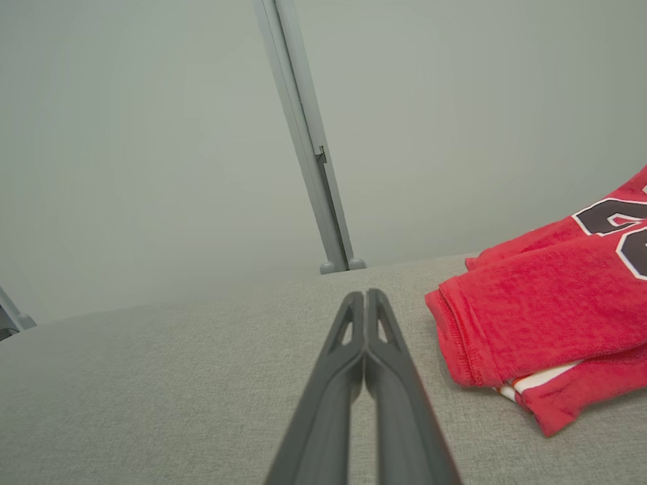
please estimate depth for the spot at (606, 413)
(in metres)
roughly 0.174 meters
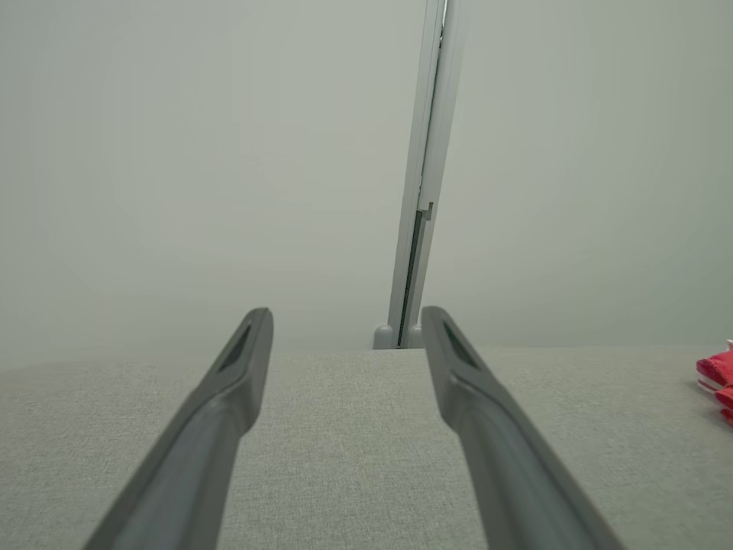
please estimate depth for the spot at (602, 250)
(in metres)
roughly 0.820 meters
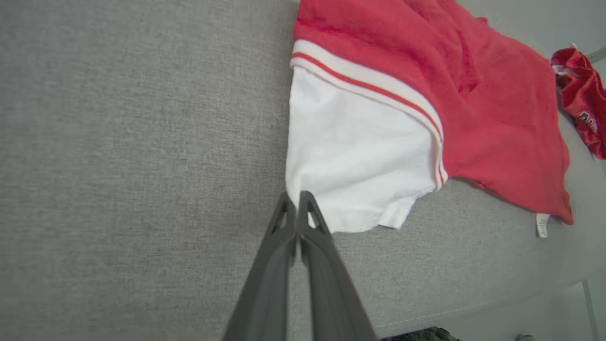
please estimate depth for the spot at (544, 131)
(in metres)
roughly 0.290 meters
